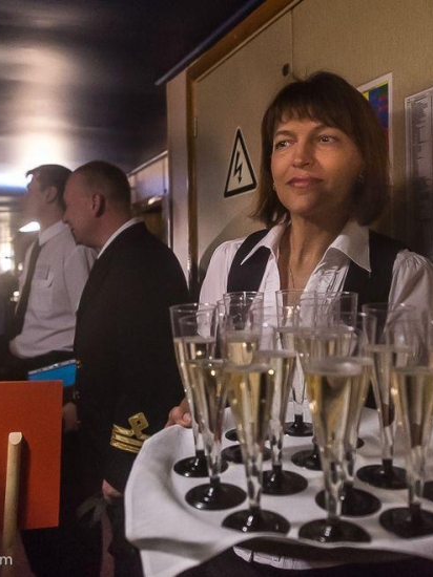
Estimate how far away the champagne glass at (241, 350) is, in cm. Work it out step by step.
Opposite edges: (230, 293), (240, 463)
Real size ≈ 31.2 cm
Size in pixels = √((240 - 230)² + (463 - 293)²) = 170 px
Focal length ≈ 480 px
Depth = focal length · real size / size in pixels = 480 · 31.2 / 170 = 88.1 cm
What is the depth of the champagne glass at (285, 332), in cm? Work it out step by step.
Opposite edges: (294, 293), (302, 437)
Real size ≈ 30.2 cm
Size in pixels = √((302 - 294)² + (437 - 293)²) = 144 px
Depth = focal length · real size / size in pixels = 480 · 30.2 / 144 = 100.7 cm
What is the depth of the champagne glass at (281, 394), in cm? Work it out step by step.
Opposite edges: (276, 350), (286, 495)
Real size ≈ 23.5 cm
Size in pixels = √((286 - 276)² + (495 - 350)²) = 145 px
Depth = focal length · real size / size in pixels = 480 · 23.5 / 145 = 77.8 cm
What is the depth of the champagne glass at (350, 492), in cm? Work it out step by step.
Opposite edges: (357, 311), (324, 505)
Real size ≈ 29.2 cm
Size in pixels = √((357 - 324)² + (505 - 311)²) = 197 px
Depth = focal length · real size / size in pixels = 480 · 29.2 / 197 = 71.1 cm
